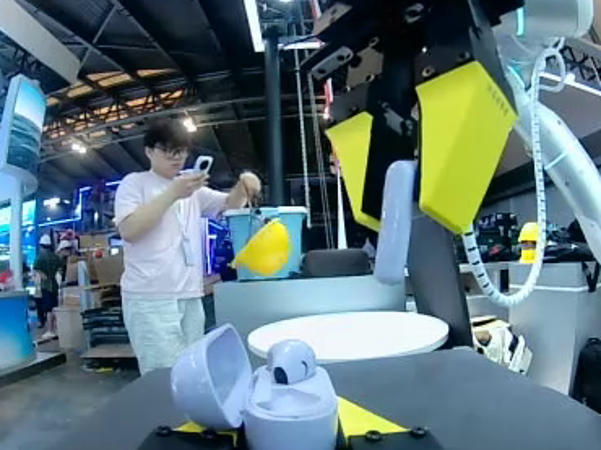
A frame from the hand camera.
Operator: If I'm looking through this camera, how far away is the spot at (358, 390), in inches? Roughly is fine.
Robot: 18 in
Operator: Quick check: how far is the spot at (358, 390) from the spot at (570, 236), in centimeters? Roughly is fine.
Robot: 204 cm
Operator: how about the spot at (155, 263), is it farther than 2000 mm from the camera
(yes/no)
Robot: no
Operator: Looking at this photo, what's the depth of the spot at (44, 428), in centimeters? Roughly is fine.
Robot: 132 cm
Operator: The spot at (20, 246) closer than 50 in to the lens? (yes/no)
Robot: no
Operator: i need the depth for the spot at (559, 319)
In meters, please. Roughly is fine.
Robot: 1.46 m
